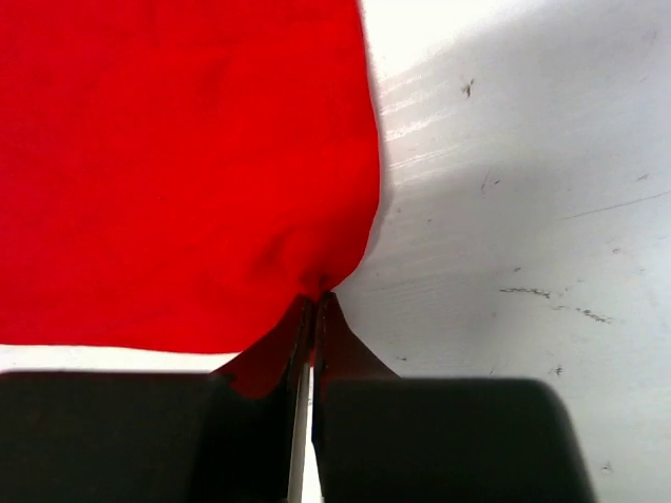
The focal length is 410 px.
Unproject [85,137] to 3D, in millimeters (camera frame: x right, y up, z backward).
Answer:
(-84, 38, -139)

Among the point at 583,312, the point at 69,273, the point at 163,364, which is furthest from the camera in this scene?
the point at 163,364

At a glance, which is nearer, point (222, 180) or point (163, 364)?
point (222, 180)

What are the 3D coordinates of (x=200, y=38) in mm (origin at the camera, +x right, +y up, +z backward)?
(-38, 59, -115)

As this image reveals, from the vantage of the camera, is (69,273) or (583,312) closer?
(583,312)

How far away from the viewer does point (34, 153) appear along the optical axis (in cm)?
14.6

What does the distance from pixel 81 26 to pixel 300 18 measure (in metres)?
0.067

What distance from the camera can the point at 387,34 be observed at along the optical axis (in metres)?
0.107

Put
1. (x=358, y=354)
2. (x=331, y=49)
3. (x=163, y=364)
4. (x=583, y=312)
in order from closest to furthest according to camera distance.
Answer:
1. (x=358, y=354)
2. (x=331, y=49)
3. (x=583, y=312)
4. (x=163, y=364)

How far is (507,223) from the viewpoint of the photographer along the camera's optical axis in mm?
124

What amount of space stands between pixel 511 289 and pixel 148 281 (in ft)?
0.445

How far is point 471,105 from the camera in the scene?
11.1 centimetres

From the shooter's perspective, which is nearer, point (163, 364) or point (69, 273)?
point (69, 273)

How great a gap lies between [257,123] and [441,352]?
0.103 meters

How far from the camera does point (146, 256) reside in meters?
0.158

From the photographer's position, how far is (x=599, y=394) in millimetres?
148

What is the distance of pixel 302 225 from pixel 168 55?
0.208ft

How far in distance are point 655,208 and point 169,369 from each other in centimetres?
19.6

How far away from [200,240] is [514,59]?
0.113 m

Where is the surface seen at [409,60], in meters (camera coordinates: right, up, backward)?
(0.019, 0.050, -0.108)

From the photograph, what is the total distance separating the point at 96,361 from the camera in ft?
0.659

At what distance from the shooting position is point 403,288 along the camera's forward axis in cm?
14.3

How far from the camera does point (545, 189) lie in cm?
11.7
